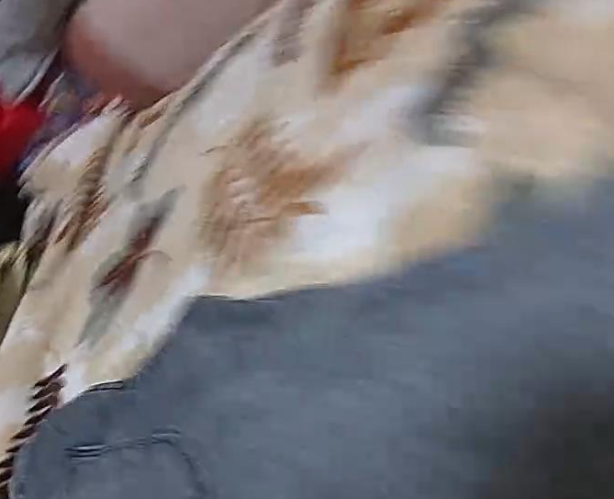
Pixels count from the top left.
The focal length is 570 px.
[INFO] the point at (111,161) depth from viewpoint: 72.5cm
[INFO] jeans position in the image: (531,419)
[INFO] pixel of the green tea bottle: No green tea bottle visible
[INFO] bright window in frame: No
